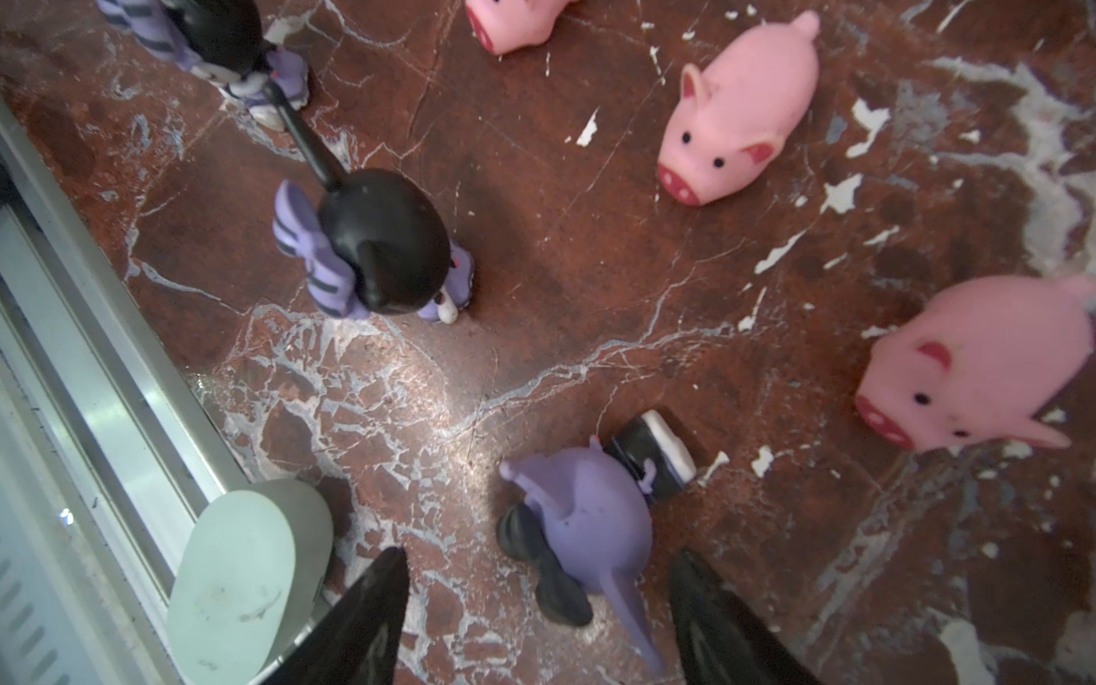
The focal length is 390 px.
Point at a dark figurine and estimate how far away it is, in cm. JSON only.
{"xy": [382, 258], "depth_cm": 9.0}
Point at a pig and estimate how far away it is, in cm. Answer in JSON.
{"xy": [511, 24], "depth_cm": 12.8}
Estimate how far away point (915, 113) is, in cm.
11.9
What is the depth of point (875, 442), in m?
0.12
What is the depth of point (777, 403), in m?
0.12
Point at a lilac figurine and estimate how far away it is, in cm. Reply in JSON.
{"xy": [580, 526], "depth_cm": 9.3}
